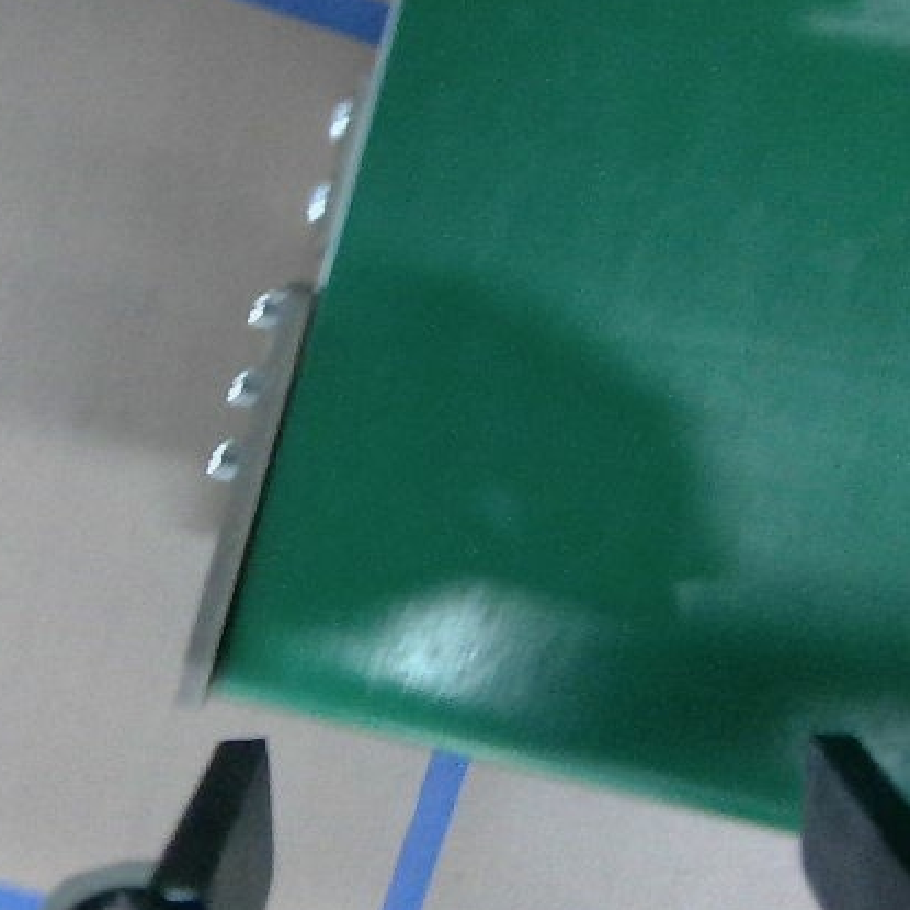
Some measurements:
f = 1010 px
Operator check: the green tray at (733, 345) left or right of TCP?
Options: left | right
right
Forward gap along the gripper's pointing direction between gripper tips and the green tray?
Options: 0.014 metres | 0.007 metres | 0.026 metres
0.026 metres
